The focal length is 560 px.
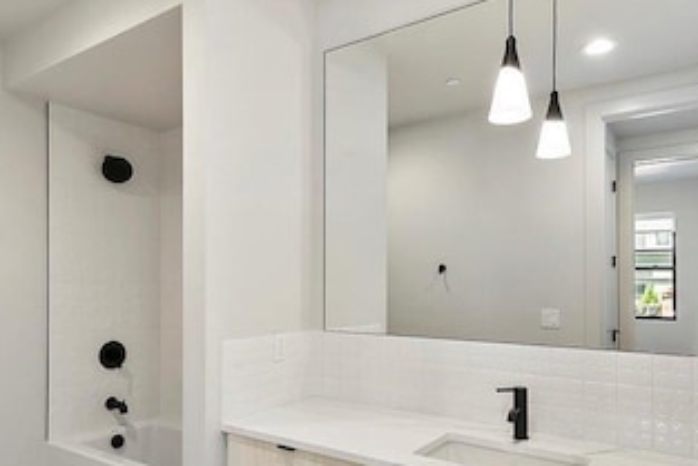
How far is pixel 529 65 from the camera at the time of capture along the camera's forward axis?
212 centimetres

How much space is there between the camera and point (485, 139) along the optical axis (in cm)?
226

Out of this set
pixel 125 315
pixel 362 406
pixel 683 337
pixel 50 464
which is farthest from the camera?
pixel 125 315

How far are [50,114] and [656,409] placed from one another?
3210 mm

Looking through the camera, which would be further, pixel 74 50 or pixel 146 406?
pixel 146 406

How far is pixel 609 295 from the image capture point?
1910 mm

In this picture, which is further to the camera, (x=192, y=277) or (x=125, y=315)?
(x=125, y=315)

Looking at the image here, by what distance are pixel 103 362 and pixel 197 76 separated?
200 centimetres

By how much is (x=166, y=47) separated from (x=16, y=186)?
48.0 inches

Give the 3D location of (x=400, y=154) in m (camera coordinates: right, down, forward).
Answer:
(0.22, -0.33, 2.46)

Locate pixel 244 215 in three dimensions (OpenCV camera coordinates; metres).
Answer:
(-0.41, -0.06, 2.17)

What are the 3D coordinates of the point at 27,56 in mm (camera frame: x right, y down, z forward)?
(-1594, -862, 2804)

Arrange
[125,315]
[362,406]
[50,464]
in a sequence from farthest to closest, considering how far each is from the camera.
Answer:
[125,315]
[50,464]
[362,406]

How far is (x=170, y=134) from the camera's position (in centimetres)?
372

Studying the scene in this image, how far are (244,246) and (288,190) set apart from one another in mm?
352

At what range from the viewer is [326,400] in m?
2.37

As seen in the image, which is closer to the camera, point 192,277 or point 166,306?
point 192,277

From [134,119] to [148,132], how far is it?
208 millimetres

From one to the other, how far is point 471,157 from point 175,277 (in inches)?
86.7

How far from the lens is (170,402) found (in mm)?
3562

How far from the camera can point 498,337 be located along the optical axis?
2.09m

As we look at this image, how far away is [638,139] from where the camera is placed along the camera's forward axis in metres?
1.93

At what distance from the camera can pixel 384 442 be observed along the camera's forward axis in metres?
1.77
